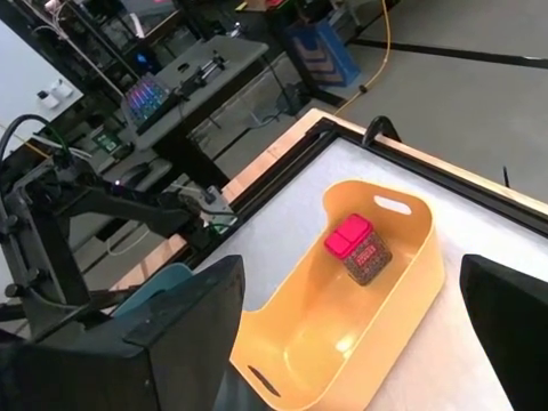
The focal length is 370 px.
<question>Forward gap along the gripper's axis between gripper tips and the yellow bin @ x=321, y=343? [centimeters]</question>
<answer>Approximately 31.9 cm.</answer>
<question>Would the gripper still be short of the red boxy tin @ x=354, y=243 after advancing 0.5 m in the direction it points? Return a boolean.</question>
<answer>False</answer>
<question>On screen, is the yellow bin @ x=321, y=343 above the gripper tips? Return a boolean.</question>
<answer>False.</answer>
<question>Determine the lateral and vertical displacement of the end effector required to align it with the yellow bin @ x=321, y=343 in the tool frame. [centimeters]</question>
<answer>Left 0.9 cm; down 30.2 cm.</answer>
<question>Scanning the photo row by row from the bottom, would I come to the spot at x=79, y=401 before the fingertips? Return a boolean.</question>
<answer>True.</answer>
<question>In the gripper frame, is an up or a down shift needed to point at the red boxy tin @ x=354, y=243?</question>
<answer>Down.</answer>
